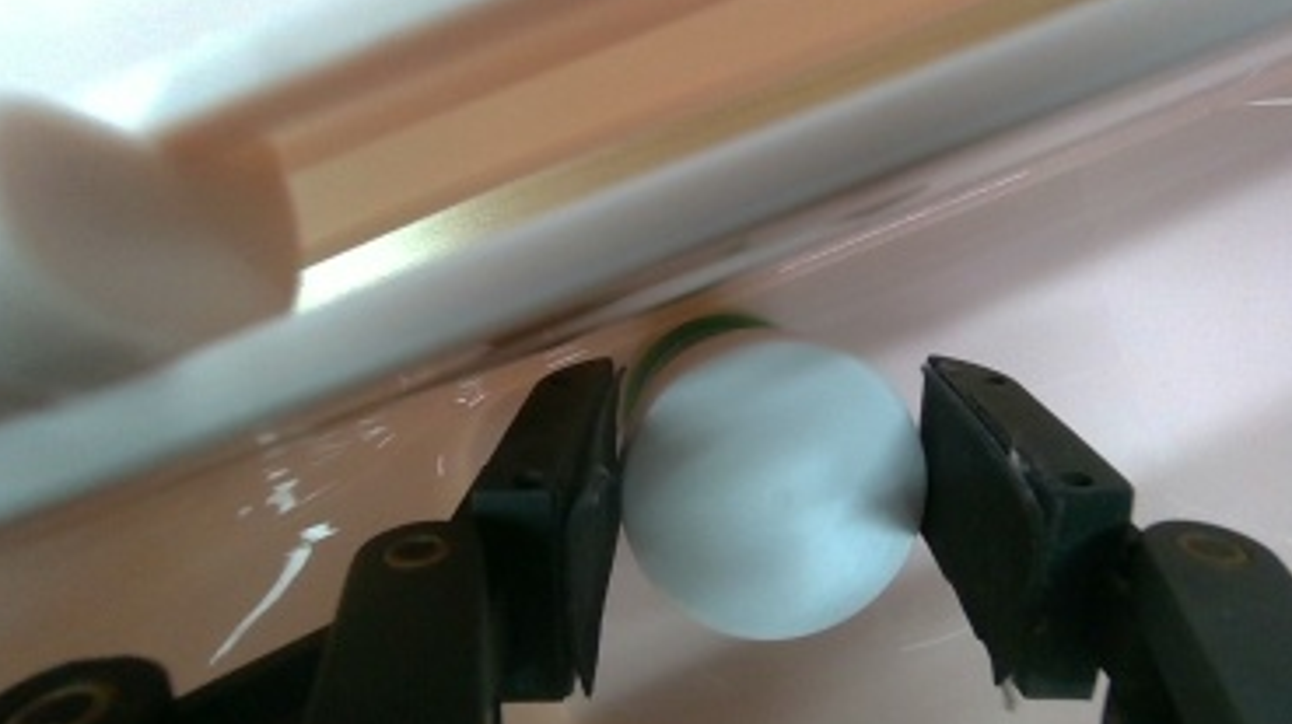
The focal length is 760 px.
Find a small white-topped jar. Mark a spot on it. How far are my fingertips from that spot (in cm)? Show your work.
Where the fingertips would meet: pixel (761, 421), depth ≈ 11.4 cm
Small white-topped jar: pixel (772, 484), depth ≈ 9.3 cm
Ahead = object depth − fingertip depth = 9.3 − 11.4 = -2.1 cm
Right of the fingertips ≈ 0.0 cm
Down from the fingertips ≈ 0.6 cm
Distance = √(ahead² + right² + down²) = √((-2.1)² + 0.0² + 0.6²) = 2.2 cm
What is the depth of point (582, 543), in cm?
8.0
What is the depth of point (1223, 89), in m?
0.145
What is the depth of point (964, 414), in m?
0.090
